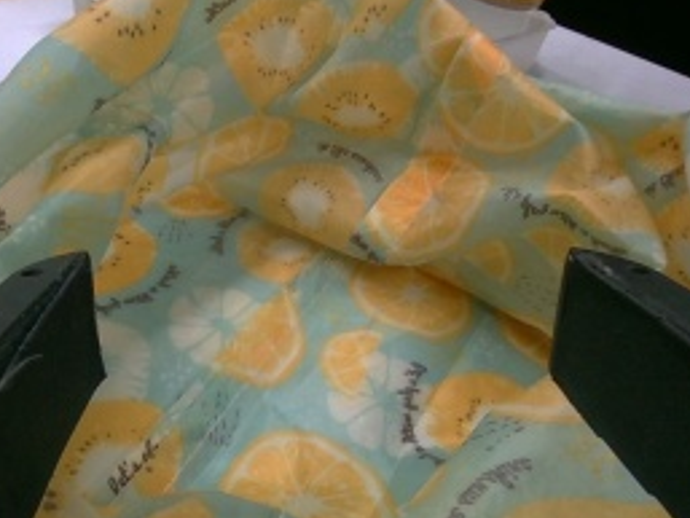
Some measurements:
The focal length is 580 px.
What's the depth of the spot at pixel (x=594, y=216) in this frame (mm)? 200 millimeters
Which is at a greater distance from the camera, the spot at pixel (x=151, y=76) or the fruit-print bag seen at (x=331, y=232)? the fruit-print bag seen at (x=331, y=232)
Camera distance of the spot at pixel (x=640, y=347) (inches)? 3.3 inches
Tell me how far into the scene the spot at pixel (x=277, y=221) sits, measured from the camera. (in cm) 24.5 centimeters
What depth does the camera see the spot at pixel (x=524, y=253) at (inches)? 8.7 inches
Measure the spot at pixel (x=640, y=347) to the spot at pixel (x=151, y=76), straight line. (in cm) 13.7 centimeters
